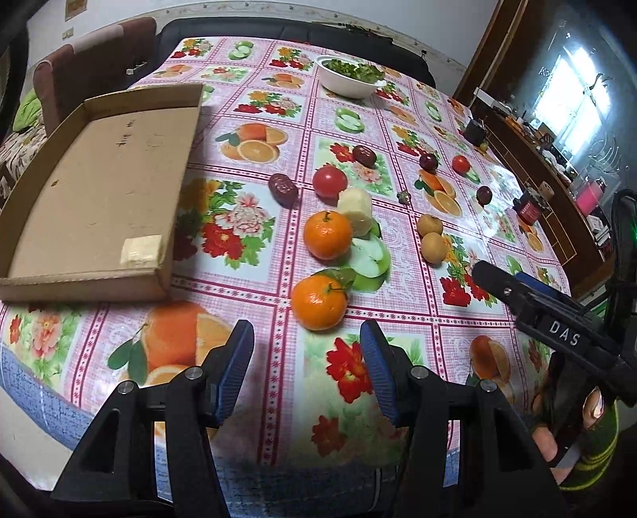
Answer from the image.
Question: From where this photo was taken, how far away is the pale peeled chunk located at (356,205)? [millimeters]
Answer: 186 millimeters

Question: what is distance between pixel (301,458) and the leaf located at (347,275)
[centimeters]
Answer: 11.3 centimeters

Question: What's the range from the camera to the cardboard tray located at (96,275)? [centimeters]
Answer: 9.8 centimeters

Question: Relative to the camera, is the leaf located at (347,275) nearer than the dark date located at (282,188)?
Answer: Yes

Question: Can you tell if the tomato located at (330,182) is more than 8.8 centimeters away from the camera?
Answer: Yes

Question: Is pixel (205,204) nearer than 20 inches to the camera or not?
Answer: Yes

